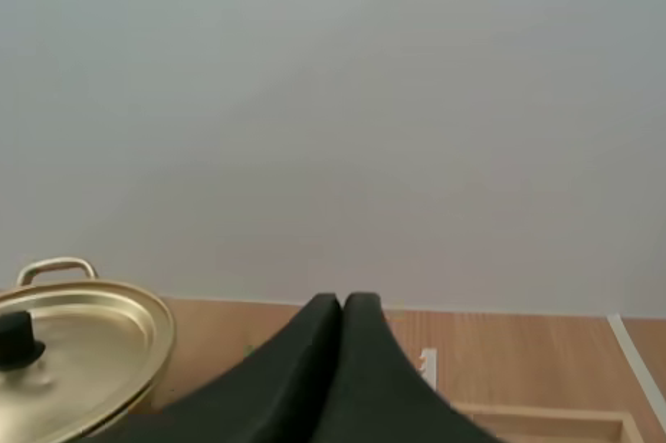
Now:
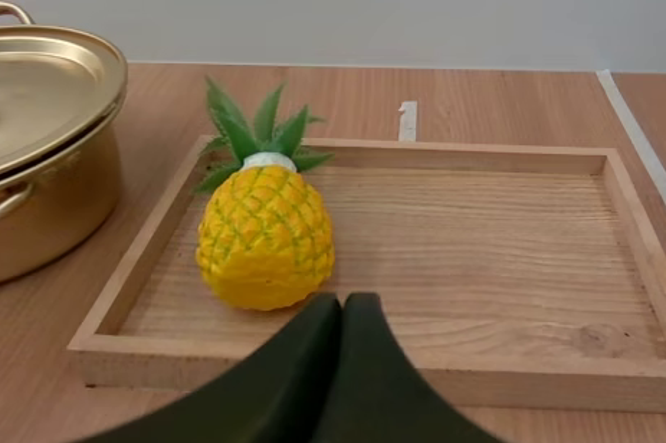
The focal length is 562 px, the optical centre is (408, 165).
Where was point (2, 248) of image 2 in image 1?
out of view
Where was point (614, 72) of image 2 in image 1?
[625, 317]
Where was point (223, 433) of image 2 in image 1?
on the gripper
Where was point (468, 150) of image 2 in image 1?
[487, 412]
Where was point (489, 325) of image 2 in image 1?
out of view
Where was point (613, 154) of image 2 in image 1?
[628, 420]
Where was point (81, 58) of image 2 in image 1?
[135, 314]
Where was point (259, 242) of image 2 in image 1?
out of view
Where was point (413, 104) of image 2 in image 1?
[433, 352]
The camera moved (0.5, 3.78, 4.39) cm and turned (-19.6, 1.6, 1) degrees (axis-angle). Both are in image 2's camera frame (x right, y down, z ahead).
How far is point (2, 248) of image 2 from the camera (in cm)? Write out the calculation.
In image 1: out of view, so can't triangulate
Depth: about 26.5 cm
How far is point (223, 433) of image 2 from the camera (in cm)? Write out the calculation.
In image 1: it moves with the camera, so can't triangulate
Depth: about 5.9 cm
